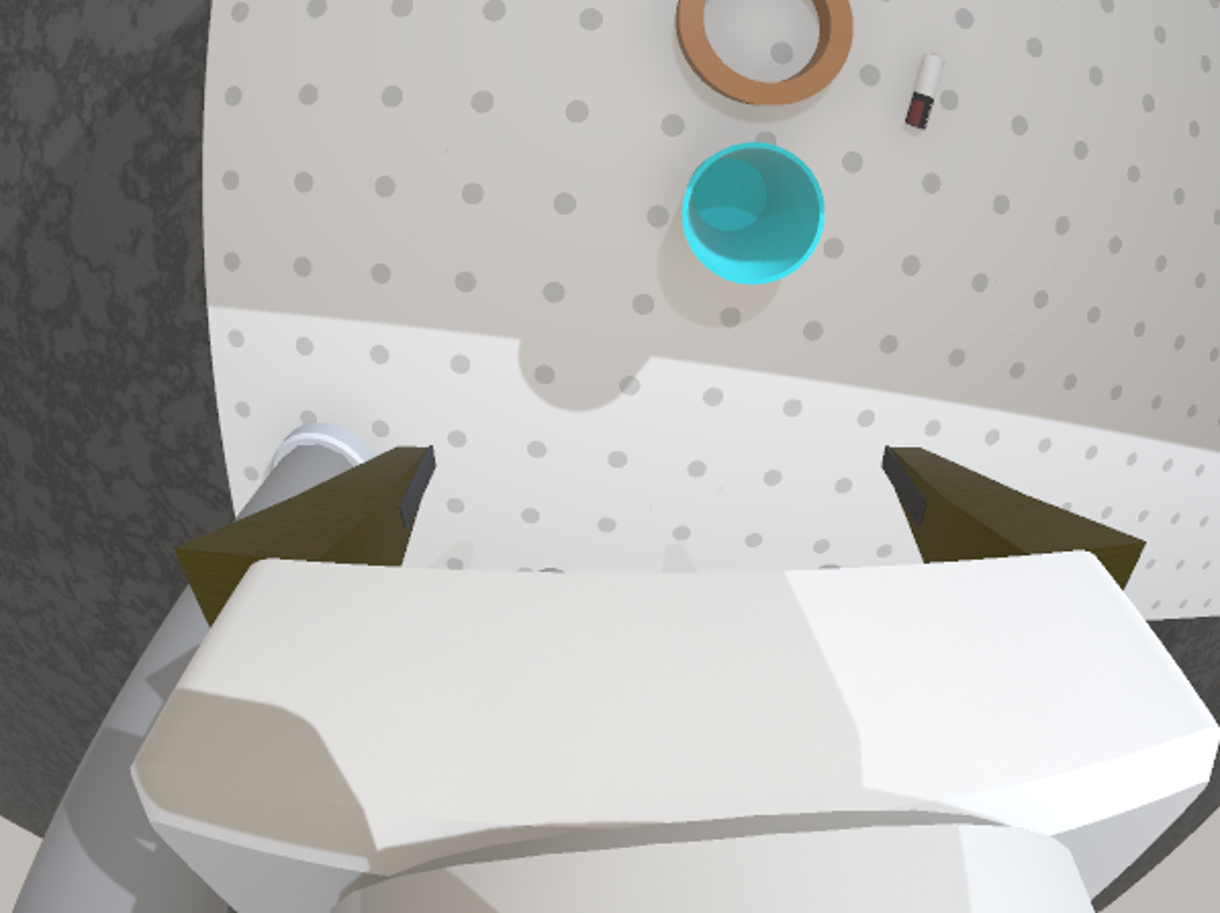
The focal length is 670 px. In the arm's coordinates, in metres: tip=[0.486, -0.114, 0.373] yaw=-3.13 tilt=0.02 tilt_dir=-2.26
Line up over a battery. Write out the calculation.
Battery: pixel (924, 90)
Where the gripper would land: (631, 221)
Offset right in the picture: about 0.183 m
Offset up in the picture: about 0.098 m
Picture right, in the arm's axes = (cos(yaw), sin(yaw)) = (cos(-3.13), sin(-3.13)) = (-1.000, -0.012)
Picture up, in the arm's axes = (-sin(yaw), cos(yaw)) = (0.012, -1.000)
Move = offset right * picture right + offset up * picture up = 0.183 * (-1.000, -0.012) + 0.098 * (0.012, -1.000) = (-0.182, -0.100) m
Goal = tip + move = (0.486, -0.114) + (-0.182, -0.100) = (0.304, -0.214) m
Distance to move = sqrt((-0.182)^2 + (-0.100)^2) = 0.208 m
Lined up before moving (within 0.02 m)? 0.208 >= 0.02, so no
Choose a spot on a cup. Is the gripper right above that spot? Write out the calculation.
Cup: pixel (753, 213)
Where the gripper would land: (631, 221)
Offset right in the picture: about 0.076 m
Offset up in the picture: about 0.008 m
Picture right, in the arm's axes = (cos(yaw), sin(yaw)) = (cos(-3.13), sin(-3.13)) = (-1.000, -0.012)
Picture up, in the arm's axes = (-sin(yaw), cos(yaw)) = (0.012, -1.000)
Move = offset right * picture right + offset up * picture up = 0.076 * (-1.000, -0.012) + 0.008 * (0.012, -1.000) = (-0.076, -0.009) m
Goal = tip + move = (0.486, -0.114) + (-0.076, -0.009) = (0.410, -0.123) m
Distance to move = sqrt((-0.076)^2 + (-0.009)^2) = 0.077 m
Lined up (within 0.02 m)? 0.077 >= 0.02, so no
